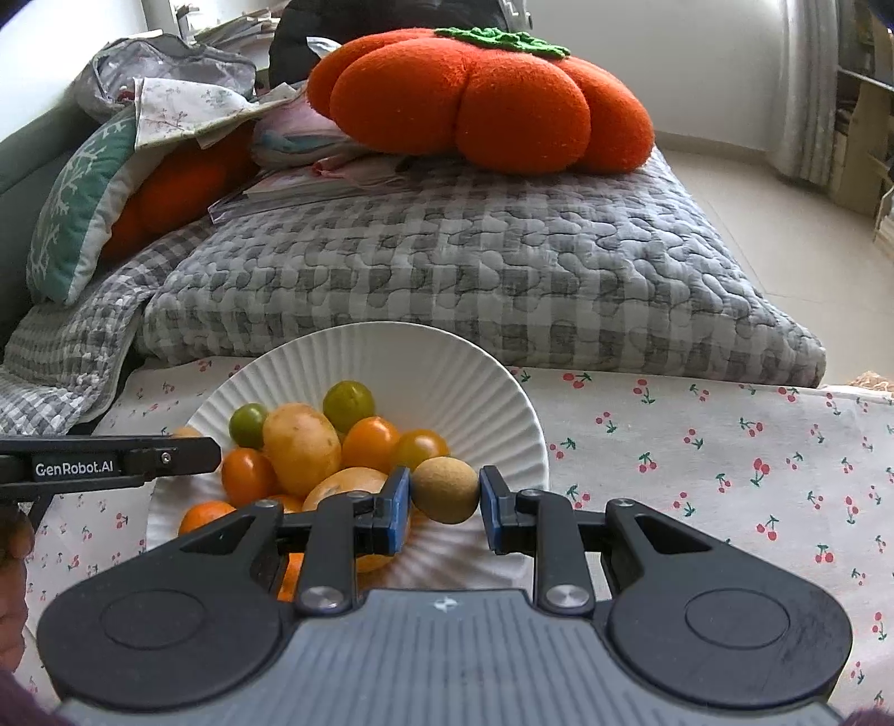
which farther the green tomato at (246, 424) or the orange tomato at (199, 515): green tomato
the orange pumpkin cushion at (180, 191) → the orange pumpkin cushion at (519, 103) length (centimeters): 44
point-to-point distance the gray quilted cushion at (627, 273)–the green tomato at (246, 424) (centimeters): 24
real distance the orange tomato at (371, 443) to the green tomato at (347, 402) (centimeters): 3
